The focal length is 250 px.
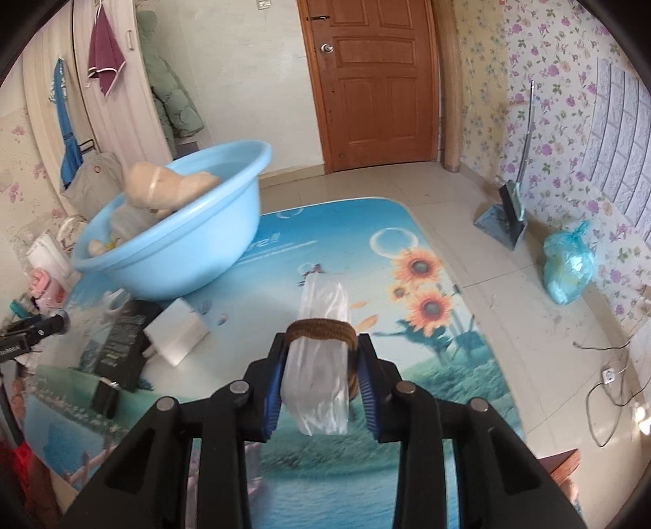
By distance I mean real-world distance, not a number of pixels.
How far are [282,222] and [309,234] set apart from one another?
0.047 m

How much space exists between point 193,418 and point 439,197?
150.5 cm

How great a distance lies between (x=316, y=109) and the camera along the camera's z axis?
1310mm

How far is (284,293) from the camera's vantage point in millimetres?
210

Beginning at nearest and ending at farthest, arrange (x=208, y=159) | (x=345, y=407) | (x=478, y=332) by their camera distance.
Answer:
(x=345, y=407) < (x=478, y=332) < (x=208, y=159)

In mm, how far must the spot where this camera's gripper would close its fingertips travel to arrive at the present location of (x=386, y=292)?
86

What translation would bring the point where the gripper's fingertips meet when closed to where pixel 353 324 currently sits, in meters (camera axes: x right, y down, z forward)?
(0.021, 0.000, 0.050)

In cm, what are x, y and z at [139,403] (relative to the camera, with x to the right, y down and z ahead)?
(-14.8, 10.4, 14.2)

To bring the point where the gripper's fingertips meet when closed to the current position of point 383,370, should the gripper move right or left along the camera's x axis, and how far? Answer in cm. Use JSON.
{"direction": "right", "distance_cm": 2.2}

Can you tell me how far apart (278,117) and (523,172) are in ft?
4.604

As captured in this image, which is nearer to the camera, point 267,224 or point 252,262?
point 252,262

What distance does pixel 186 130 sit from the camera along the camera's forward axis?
0.976 m

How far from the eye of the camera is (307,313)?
0.115 m

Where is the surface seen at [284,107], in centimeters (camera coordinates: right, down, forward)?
(-23.2, -102.3, 126.7)

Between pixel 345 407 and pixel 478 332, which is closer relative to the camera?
pixel 345 407

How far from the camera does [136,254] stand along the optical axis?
14.6cm

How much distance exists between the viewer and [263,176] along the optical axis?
1563 mm

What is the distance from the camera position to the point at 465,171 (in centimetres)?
142.9

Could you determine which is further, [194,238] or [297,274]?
[297,274]

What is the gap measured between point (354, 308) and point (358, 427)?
0.296ft

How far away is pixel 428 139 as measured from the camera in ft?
4.994

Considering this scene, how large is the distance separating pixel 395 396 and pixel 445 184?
5.375 feet

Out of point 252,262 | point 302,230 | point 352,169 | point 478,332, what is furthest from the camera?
point 352,169

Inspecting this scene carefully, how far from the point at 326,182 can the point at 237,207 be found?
4.748 ft

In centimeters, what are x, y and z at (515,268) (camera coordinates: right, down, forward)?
(84.4, -2.6, 85.5)

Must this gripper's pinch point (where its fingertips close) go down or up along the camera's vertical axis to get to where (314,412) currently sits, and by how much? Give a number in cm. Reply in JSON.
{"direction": "down", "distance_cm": 1.8}

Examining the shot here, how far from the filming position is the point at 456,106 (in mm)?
1191
